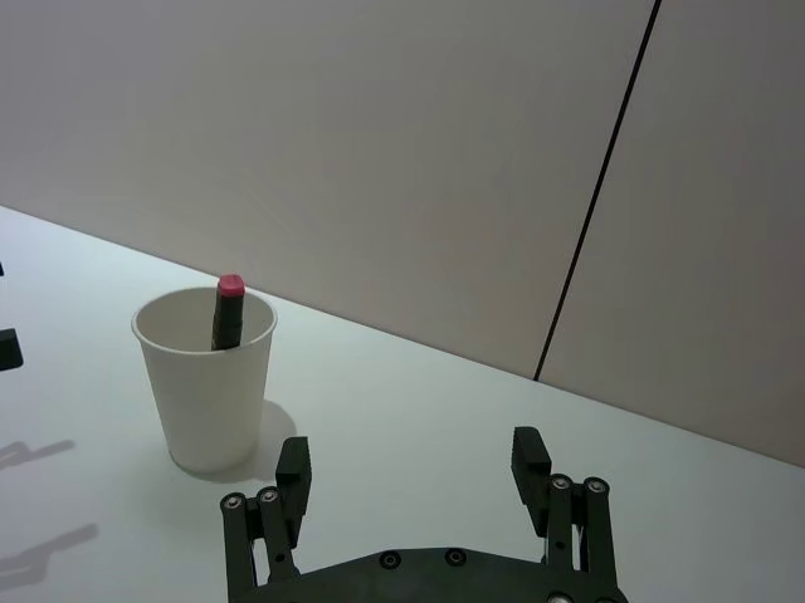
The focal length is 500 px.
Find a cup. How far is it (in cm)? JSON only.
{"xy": [208, 377], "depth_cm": 29.6}
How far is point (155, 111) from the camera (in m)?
0.54
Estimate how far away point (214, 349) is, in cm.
29.5
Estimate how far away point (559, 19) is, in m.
0.37
